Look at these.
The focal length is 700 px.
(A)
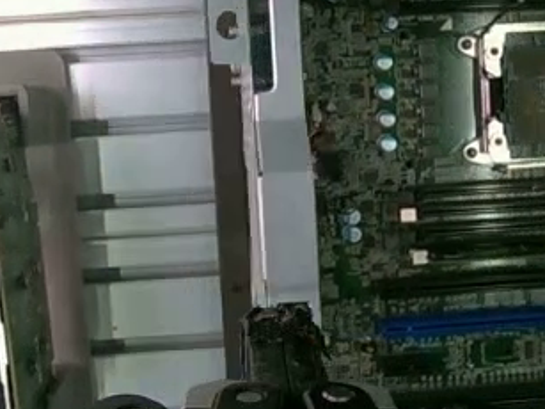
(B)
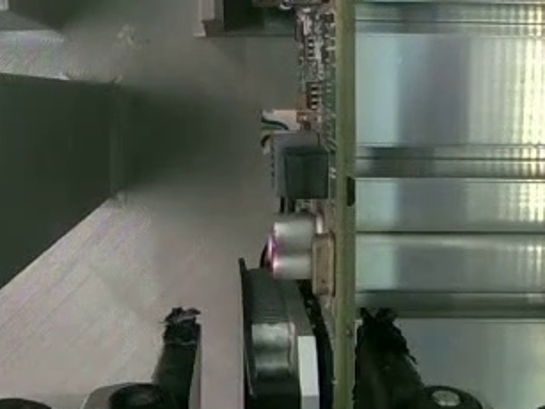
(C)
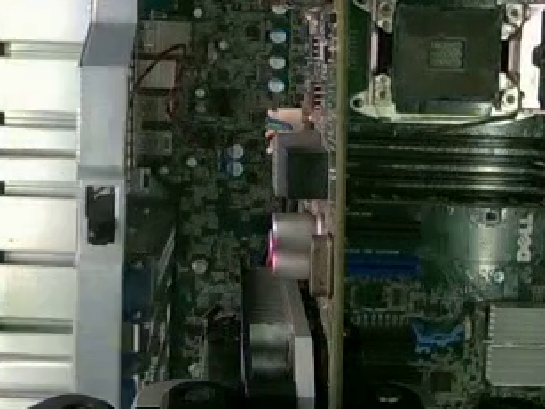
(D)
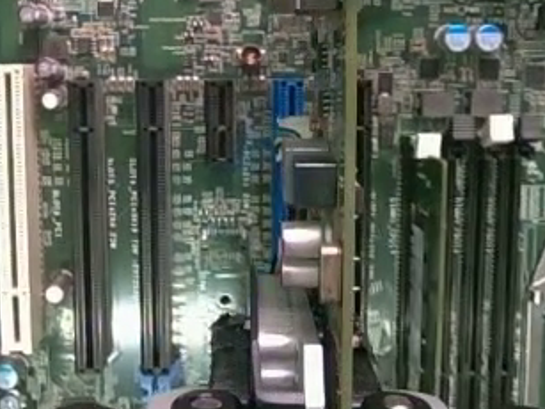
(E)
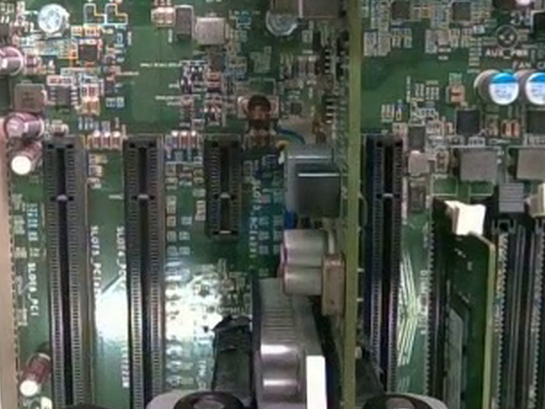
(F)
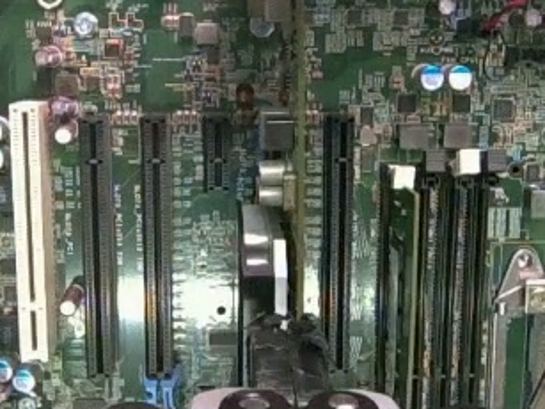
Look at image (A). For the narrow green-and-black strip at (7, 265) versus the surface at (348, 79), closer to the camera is the narrow green-and-black strip at (7, 265).
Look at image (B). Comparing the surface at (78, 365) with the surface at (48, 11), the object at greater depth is the surface at (78, 365).
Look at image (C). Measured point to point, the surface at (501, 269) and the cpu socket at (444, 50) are 125 mm apart.
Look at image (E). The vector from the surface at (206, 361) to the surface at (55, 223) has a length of 55 mm.
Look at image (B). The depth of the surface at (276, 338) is 120 mm.
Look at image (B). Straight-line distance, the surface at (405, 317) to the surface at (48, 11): 126 mm.
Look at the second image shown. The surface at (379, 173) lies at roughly 195 mm from the camera.
